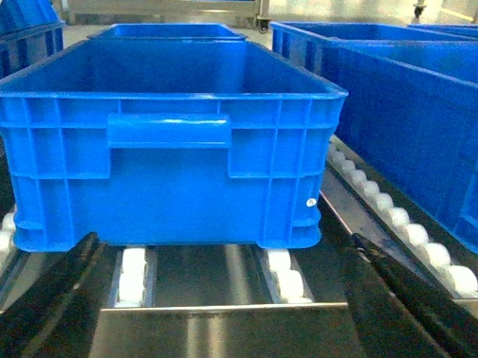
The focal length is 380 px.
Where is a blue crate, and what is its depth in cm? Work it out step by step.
Position in the image: (176, 142)
Edges: (4, 145), (327, 141)
Size in the image = √((327 − 4)² + (145 − 141)²) = 323 px
True size ≈ 29.0 cm
Depth = focal length × true size / size in the image = 380 × 29.0 / 323 = 34.1 cm
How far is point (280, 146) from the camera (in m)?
0.34
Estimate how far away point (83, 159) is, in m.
0.34
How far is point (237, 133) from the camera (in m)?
0.34
